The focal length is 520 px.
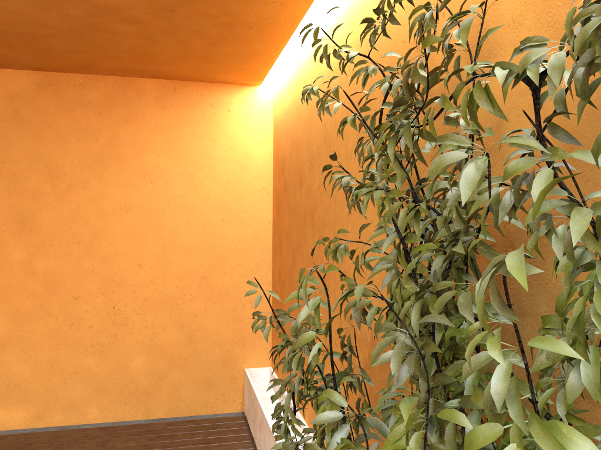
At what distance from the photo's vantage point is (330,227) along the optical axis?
9.78 feet

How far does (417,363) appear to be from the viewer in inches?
40.1

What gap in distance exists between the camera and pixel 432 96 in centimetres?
180

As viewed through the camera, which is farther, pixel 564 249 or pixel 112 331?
pixel 112 331

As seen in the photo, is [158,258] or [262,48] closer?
[262,48]

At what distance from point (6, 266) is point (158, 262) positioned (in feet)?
3.97

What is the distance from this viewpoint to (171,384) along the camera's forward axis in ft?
15.2

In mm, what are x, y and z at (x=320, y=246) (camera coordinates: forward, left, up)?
(3200, -121, -132)

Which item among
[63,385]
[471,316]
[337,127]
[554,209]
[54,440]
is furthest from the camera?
[63,385]

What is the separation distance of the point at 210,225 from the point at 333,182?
203 cm

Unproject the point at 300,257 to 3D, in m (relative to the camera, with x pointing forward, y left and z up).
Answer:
(3.70, 0.00, -0.23)

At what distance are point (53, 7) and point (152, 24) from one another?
56 cm

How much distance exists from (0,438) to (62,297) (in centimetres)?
118

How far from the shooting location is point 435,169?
83 centimetres

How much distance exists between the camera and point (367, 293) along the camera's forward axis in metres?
1.46

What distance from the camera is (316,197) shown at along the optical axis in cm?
329

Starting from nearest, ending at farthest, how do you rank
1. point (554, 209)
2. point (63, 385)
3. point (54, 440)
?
point (554, 209) < point (54, 440) < point (63, 385)

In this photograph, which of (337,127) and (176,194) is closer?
(337,127)

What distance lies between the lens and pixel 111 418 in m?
4.52

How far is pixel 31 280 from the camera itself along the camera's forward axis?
436 cm

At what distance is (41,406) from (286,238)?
8.29 feet

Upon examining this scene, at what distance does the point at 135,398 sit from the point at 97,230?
151 centimetres

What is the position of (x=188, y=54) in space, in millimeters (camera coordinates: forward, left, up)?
(3865, 835, 1266)
